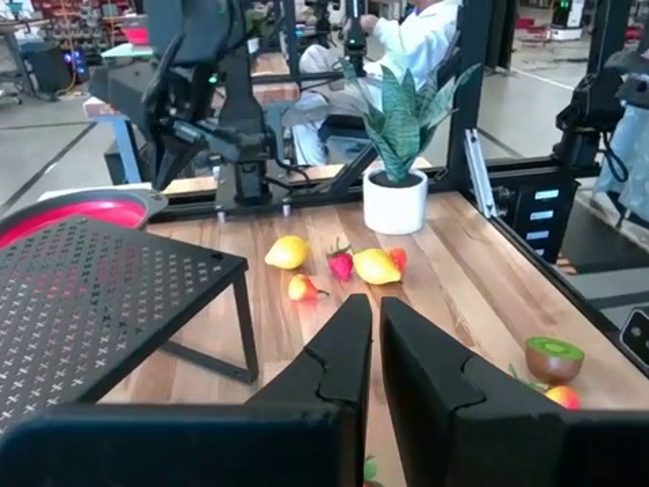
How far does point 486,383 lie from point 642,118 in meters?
3.046

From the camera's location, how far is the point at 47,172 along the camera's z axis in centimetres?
352.5

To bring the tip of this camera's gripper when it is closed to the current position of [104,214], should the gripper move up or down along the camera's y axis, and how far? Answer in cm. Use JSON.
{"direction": "up", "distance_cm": 6.3}

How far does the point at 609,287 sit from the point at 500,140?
1.611m

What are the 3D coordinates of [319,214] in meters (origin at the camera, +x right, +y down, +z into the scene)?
(-0.007, -0.049, 0.748)

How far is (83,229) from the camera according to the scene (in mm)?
432

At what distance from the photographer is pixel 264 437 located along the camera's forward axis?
0.035 metres

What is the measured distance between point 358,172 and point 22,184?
3.420m

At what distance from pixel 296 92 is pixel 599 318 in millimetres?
1636

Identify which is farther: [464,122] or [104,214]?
[464,122]

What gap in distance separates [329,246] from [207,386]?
11.25 inches

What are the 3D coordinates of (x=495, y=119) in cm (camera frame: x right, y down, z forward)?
(144.7, -104.5, 366.3)

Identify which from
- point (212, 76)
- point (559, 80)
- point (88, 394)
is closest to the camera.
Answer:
point (88, 394)

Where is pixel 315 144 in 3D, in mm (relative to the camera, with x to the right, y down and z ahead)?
(-45, -530, 2350)

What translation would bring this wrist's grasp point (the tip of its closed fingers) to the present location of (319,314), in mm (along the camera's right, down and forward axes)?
(-18, 63, 406)

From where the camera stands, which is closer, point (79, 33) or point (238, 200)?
point (238, 200)

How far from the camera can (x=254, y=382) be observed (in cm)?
43.1

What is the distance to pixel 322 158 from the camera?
7.759ft

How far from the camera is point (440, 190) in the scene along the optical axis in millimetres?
809

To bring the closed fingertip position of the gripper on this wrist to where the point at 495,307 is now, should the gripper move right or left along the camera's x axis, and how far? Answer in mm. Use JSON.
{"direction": "right", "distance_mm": 188}

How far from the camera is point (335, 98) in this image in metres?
2.290

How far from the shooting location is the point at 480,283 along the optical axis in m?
0.553

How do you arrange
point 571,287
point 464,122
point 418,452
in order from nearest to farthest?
point 418,452
point 571,287
point 464,122

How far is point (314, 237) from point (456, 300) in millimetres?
245

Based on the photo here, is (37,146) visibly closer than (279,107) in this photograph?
No

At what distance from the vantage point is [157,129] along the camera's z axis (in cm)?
43.0

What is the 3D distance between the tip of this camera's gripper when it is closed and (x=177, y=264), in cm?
29.2
